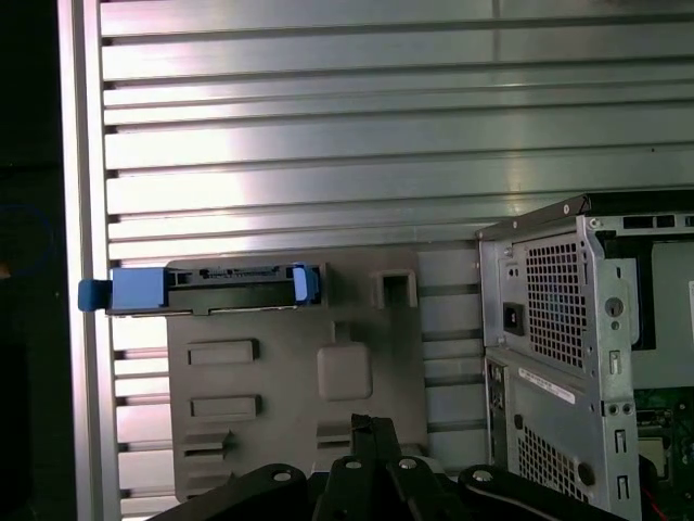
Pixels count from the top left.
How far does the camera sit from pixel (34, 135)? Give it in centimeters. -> Close to 118.7 cm.
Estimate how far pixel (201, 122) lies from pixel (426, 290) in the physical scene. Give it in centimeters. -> Roughly 25.0 cm in a straight line.
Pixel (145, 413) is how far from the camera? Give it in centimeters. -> About 36.9 cm from the camera.
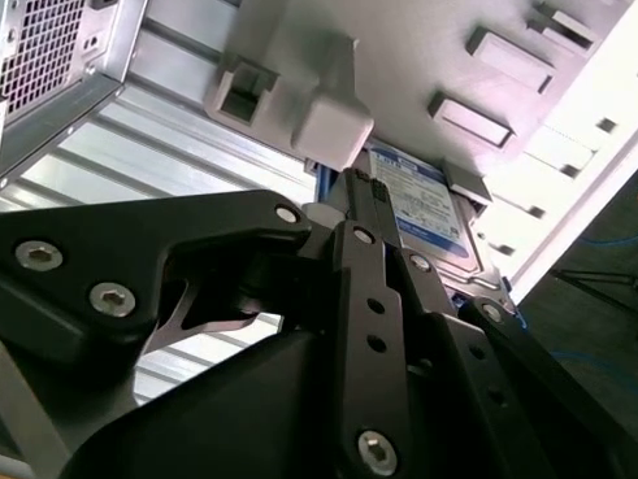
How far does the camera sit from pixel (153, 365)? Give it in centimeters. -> Close to 50.9 cm.
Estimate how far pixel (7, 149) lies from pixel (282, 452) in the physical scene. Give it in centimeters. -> Roughly 23.0 cm in a straight line.
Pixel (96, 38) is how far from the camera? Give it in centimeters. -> About 30.8 cm from the camera.
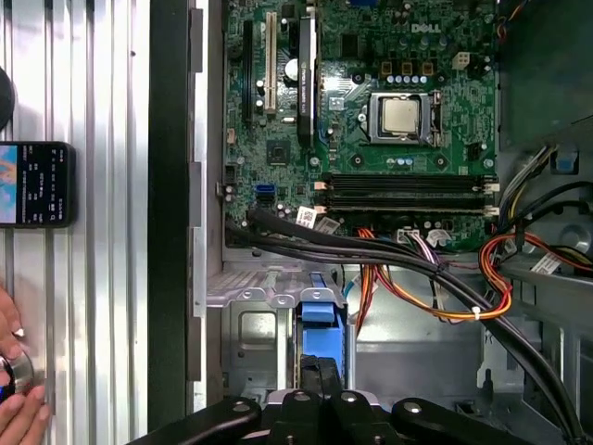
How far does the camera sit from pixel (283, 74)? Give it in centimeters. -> Close to 32.5 cm.
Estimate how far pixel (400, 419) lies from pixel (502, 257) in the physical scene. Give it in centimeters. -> Roughly 26.5 cm in a straight line.
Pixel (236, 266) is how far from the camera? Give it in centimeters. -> About 33.7 cm from the camera.
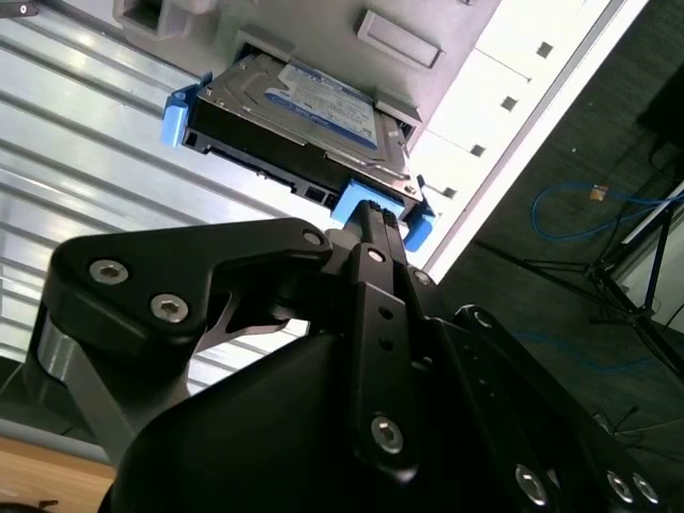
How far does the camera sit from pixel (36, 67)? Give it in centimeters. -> Close to 30.1 cm.
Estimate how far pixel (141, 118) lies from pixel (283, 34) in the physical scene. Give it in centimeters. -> Roughly 12.7 cm in a straight line.
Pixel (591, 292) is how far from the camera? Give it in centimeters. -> About 135.3 cm from the camera.
